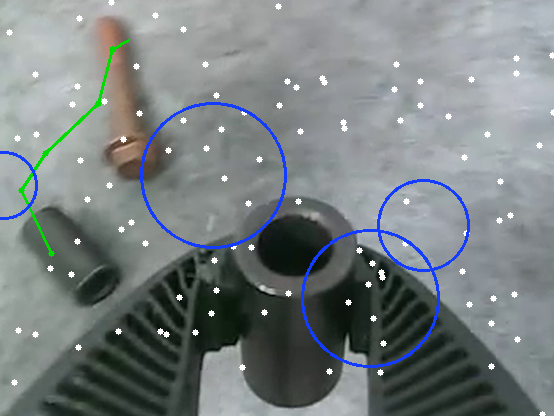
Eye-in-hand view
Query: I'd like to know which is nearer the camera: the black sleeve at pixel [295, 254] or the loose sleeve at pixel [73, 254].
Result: The black sleeve
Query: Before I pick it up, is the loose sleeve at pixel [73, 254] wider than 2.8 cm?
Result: No
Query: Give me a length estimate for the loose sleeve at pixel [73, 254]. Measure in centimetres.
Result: ~3.8 cm
